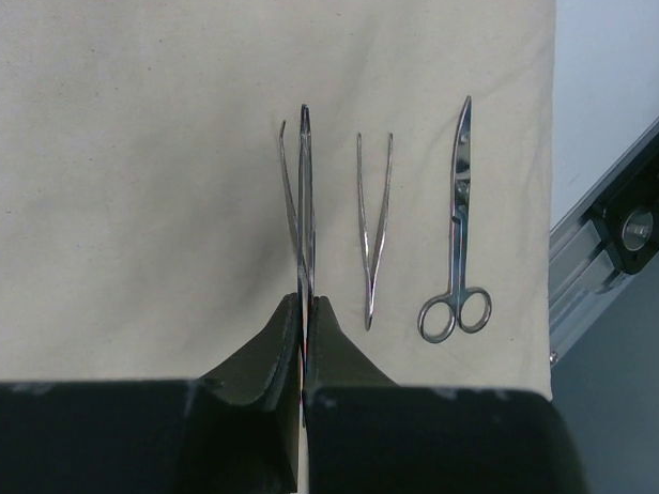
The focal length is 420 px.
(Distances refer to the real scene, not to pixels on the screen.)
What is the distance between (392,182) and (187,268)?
0.108 metres

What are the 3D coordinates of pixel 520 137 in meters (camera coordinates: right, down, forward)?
(0.107, -0.062, 0.237)

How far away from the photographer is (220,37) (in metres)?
0.171

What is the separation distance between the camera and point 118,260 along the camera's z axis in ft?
0.577

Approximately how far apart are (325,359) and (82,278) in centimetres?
13.4

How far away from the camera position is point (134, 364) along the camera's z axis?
0.616 ft

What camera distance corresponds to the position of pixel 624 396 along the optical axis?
34.2cm

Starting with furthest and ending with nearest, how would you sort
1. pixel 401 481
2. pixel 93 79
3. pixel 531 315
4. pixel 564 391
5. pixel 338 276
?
pixel 564 391
pixel 531 315
pixel 338 276
pixel 93 79
pixel 401 481

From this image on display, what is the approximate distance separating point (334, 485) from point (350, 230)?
18.6 cm

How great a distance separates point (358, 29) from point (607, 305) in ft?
0.871

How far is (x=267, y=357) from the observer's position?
0.088m

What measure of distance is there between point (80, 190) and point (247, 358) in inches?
4.78

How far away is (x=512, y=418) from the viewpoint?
0.031 m

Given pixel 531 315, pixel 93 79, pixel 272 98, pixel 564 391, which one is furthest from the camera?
pixel 564 391

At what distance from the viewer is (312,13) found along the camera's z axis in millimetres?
182

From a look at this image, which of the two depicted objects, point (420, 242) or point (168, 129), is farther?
point (420, 242)

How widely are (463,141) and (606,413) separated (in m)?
0.271

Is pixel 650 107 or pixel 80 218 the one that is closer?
pixel 80 218

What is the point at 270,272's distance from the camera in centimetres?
20.1

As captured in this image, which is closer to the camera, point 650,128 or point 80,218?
point 80,218

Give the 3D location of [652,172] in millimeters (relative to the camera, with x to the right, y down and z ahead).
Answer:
(214, -49, 279)

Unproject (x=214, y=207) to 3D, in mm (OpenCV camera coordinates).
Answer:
(-51, -17, 185)

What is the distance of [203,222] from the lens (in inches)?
7.28
